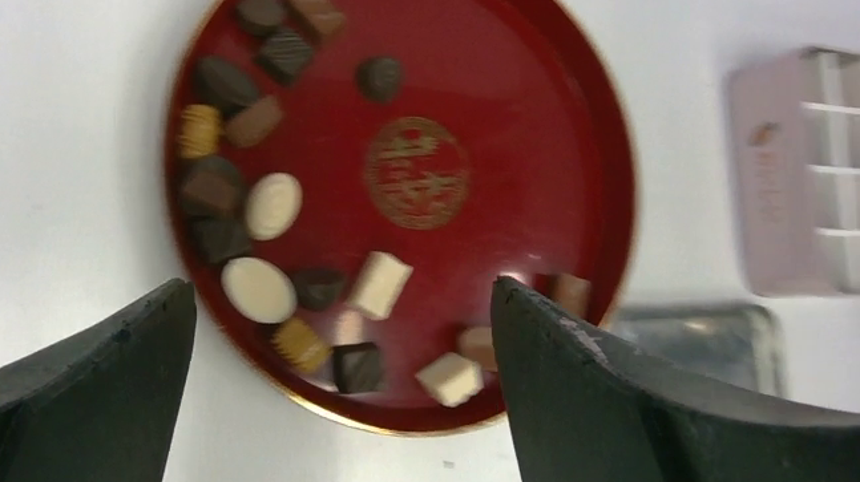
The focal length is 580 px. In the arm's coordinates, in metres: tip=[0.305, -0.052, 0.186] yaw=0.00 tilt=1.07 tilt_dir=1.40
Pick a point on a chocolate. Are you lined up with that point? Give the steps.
Chocolate: at (274, 207)
Spot straight below the gripper: (254, 296)
Offset right in the image ≈ 0.010 m
Offset up in the image ≈ 0.049 m
Image right, in the arm's axes = (cos(yaw), sin(yaw)) = (cos(0.00), sin(0.00)) = (1.000, 0.000)
Image up, in the arm's axes = (-sin(yaw), cos(yaw)) = (0.000, 1.000)
Move = offset right × image right + offset up × image up = 0.010 × (1.000, 0.000) + 0.049 × (0.000, 1.000) = (0.010, 0.049) m
Goal = tip + move = (0.305, -0.052) + (0.010, 0.049) = (0.315, -0.003) m
Distance to move = √(0.010² + 0.049²) = 0.050 m
Lined up (within 0.02 m)? 0.050 ≥ 0.02, so no
